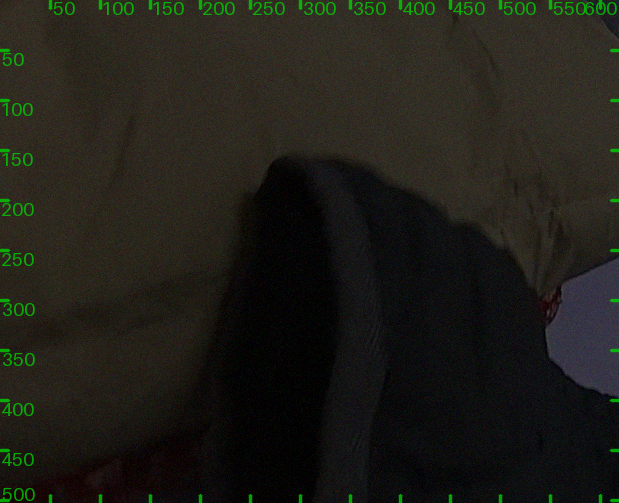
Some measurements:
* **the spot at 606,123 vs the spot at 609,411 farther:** The spot at 609,411
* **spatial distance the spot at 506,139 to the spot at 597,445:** 22 centimeters
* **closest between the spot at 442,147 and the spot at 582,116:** The spot at 442,147
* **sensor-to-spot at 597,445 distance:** 31 centimeters
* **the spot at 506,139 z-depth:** 19 centimeters
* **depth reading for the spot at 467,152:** 18 centimeters
